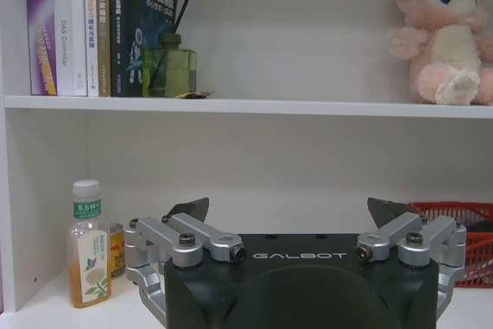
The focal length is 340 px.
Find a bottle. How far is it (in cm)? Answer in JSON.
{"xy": [89, 233], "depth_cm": 54.6}
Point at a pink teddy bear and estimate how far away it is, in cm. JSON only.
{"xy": [441, 40], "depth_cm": 64.4}
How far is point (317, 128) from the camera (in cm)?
76.3
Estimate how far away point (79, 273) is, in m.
0.54
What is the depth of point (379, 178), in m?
0.78
